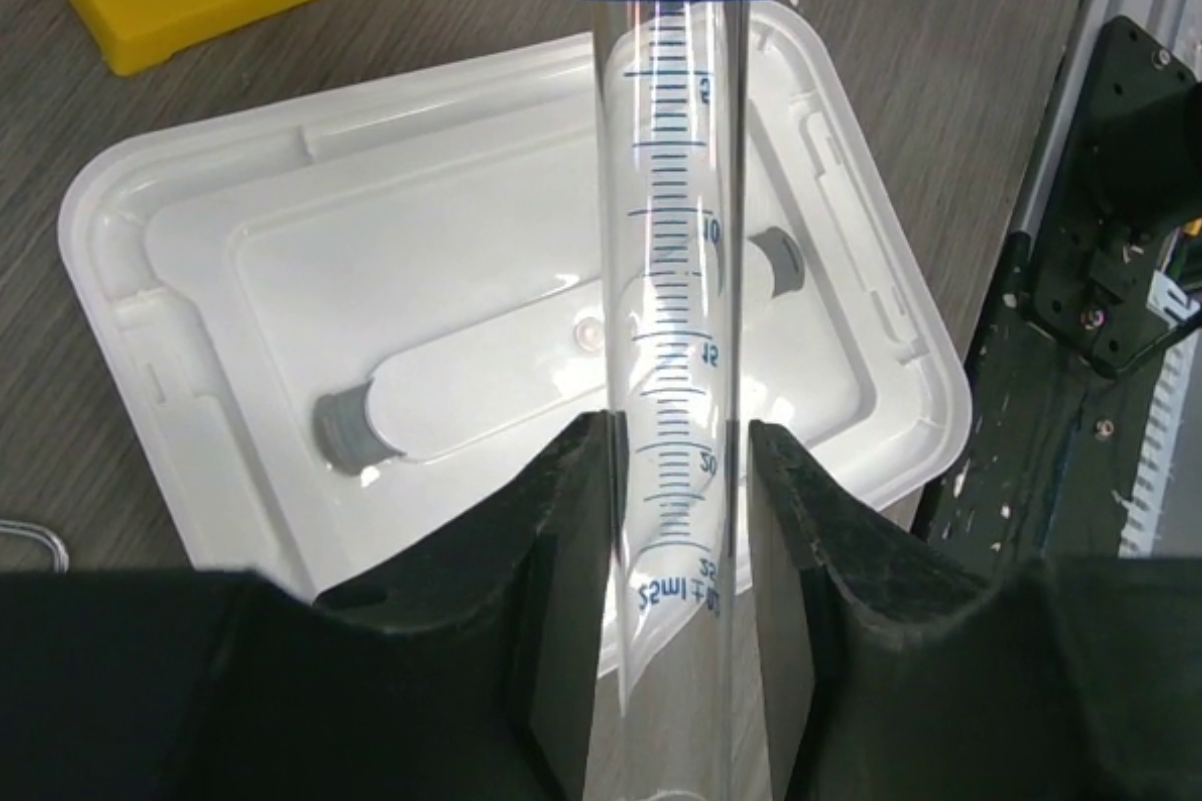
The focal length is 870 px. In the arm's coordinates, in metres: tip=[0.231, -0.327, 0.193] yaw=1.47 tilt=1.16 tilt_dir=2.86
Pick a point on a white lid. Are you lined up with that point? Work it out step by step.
White lid: pixel (319, 233)
Where the gripper would land if lowered vertically: (673, 434)
Gap right in the image ≈ -0.064 m
Gap up in the image ≈ 0.086 m
Image right, in the arm's axes = (cos(yaw), sin(yaw)) = (cos(1.47), sin(1.47)) = (0.101, 0.995)
Image up, in the arm's axes = (-sin(yaw), cos(yaw)) = (-0.995, 0.101)
Move = gap right * image right + gap up * image up = -0.064 * (0.101, 0.995) + 0.086 * (-0.995, 0.101) = (-0.092, -0.055) m
Goal = tip + move = (0.231, -0.327) + (-0.092, -0.055) = (0.139, -0.382) m
Length of the move = sqrt((-0.092)^2 + (-0.055)^2) = 0.107 m
Lined up (within 0.02 m)? 0.107 >= 0.02, so no
